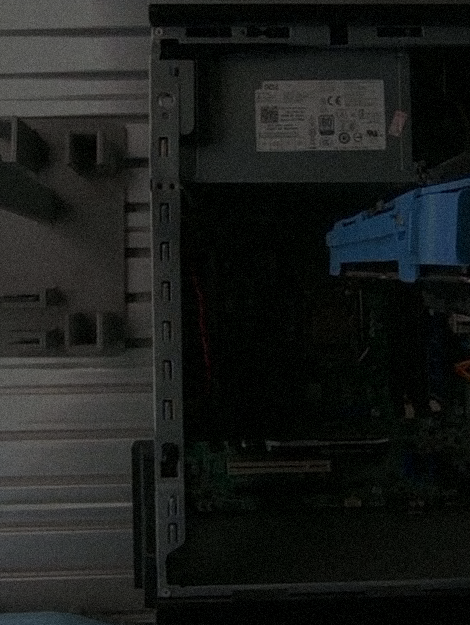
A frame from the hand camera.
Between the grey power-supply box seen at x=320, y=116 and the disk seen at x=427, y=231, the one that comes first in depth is the disk.
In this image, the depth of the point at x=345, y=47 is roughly 30.0 centimetres.
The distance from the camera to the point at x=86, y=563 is 48.0 centimetres.
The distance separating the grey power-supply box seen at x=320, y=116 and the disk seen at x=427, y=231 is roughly 20.5 centimetres.
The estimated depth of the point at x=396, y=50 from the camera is 30.3 centimetres.
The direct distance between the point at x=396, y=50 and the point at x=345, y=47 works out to 3.2 centimetres.
